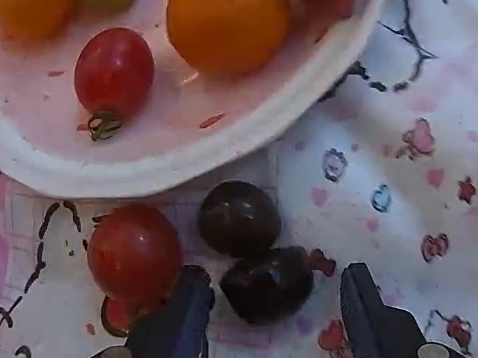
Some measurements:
Prompt: In the camera's image, would moving the red tomato at 134,255 straight to the left head it toward the dark cherry at 266,284?
Response: no

Prompt: If every pixel's x were replaced by width minus x, which side would the plate at 155,175 land on, right or left?
Response: right

Prompt: Which image direction, left or right, takes a centred tool away from the red tomato at 134,255?
Response: right

Prompt: After flipping this image so left swaps with right, is the plate at 155,175 on the right or left?
Response: right

